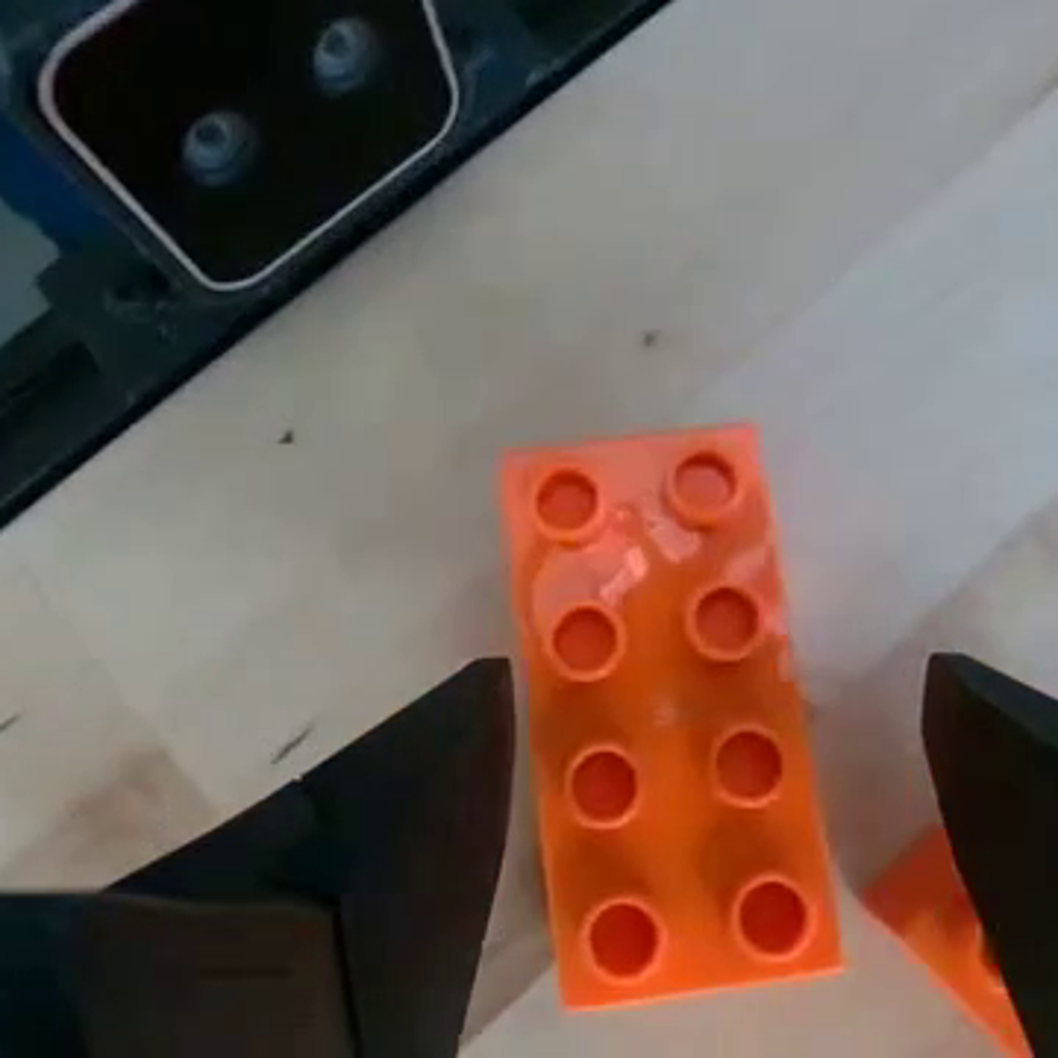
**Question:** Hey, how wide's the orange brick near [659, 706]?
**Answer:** 3.1 cm, roughly.

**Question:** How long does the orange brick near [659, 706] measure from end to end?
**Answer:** My estimate is 6.2 cm.

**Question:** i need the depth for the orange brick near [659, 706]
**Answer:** About 10.7 cm.

